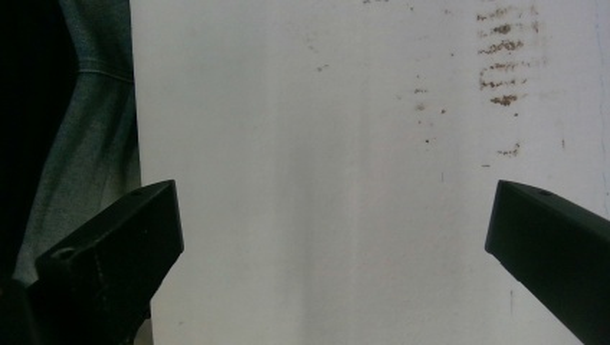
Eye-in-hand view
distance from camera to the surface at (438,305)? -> 0.203 m
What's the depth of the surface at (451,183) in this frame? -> 0.201 m
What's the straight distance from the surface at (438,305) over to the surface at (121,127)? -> 0.330 m
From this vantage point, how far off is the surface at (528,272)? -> 0.082 m
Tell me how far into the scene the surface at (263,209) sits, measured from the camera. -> 0.203 m
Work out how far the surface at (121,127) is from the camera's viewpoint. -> 0.322 m
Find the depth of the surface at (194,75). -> 0.201 m
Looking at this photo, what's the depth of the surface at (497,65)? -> 0.199 m
